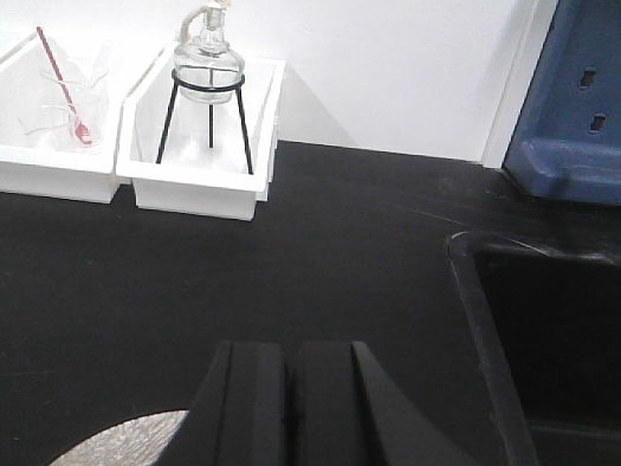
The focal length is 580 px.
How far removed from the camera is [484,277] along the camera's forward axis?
669 millimetres

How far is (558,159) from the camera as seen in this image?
748mm

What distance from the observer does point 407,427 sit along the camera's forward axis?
0.088 meters

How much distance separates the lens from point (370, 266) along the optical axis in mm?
606

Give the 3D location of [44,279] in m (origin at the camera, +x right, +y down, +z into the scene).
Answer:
(-0.242, 0.043, 0.532)

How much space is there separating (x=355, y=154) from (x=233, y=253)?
0.940 ft

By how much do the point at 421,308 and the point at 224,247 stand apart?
206mm

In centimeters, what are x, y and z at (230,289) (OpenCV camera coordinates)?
(-7.6, 5.3, 55.0)

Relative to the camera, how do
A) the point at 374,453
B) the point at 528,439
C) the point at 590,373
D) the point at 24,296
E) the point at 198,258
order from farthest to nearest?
the point at 590,373 > the point at 198,258 > the point at 24,296 > the point at 528,439 > the point at 374,453

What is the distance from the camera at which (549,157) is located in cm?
74.8

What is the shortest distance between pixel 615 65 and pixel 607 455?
49.3 centimetres

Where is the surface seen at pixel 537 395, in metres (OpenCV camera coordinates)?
(0.291, 0.209, 0.773)

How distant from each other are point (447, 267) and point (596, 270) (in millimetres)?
182

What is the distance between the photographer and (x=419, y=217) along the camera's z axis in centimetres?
69.5

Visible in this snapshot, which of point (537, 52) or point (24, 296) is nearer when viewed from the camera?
point (24, 296)

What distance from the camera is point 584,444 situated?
78.6 centimetres

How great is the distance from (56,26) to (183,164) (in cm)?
24.2

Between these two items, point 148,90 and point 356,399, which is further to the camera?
point 148,90

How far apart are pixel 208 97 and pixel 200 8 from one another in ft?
0.290

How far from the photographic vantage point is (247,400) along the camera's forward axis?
9.5 centimetres

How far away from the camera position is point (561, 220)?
2.366 feet

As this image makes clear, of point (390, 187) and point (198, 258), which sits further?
point (390, 187)

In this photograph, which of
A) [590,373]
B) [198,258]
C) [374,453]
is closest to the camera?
[374,453]
